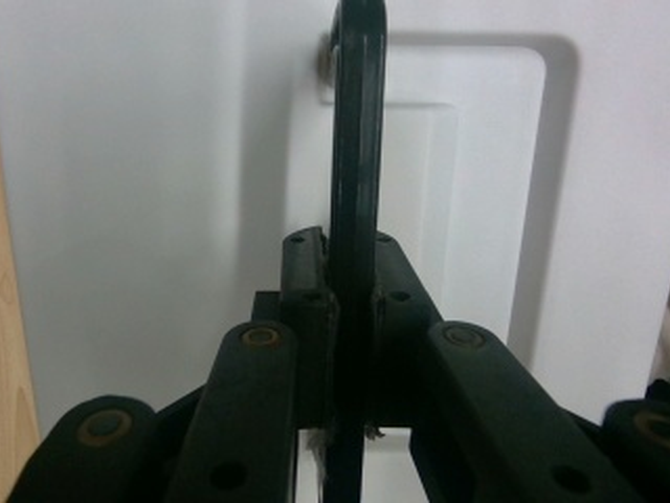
<question>Check: point 126,248 nearer than 3.1 inches to camera?</question>
<answer>No</answer>
<question>Check: point 310,147 nearer than 15 inches to camera?</question>
<answer>Yes</answer>
<question>Check: point 147,296 nearer than 4.3 inches to camera?</question>
<answer>No</answer>
<question>Check: point 120,252 nearer than 4 inches to camera?</question>
<answer>No</answer>
<question>Check: point 323,307 nearer than 5 inches to camera?</question>
<answer>Yes</answer>
<question>Check: point 392,110 nearer than 10 inches to camera?</question>
<answer>Yes</answer>
